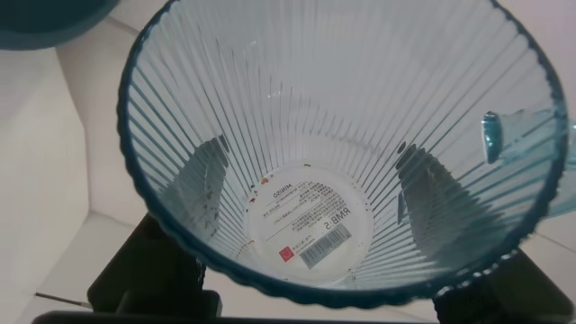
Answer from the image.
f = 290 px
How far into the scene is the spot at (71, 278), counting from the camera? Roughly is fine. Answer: About 49 cm.
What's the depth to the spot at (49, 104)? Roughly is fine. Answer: About 27 cm.
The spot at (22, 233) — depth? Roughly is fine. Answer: About 33 cm.
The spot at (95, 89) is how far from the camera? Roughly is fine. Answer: About 30 cm.
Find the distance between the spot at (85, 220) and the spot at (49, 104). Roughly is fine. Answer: About 34 cm.
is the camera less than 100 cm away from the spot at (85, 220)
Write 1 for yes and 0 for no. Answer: 1
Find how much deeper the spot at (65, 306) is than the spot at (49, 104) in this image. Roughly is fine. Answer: About 19 cm.
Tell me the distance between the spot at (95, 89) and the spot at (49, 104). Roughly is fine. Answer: About 4 cm.
